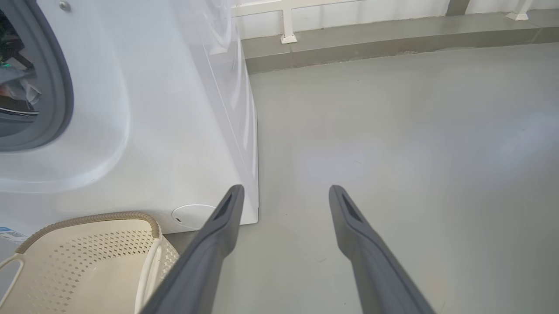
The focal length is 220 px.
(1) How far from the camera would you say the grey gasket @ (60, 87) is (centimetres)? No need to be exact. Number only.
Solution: 22
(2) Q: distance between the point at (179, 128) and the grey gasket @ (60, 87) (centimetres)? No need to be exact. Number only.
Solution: 13
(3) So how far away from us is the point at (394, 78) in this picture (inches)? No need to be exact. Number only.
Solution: 32
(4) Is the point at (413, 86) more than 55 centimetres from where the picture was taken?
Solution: Yep.
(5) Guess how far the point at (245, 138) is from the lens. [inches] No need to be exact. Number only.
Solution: 17
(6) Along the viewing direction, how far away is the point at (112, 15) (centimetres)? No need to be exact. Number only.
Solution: 16
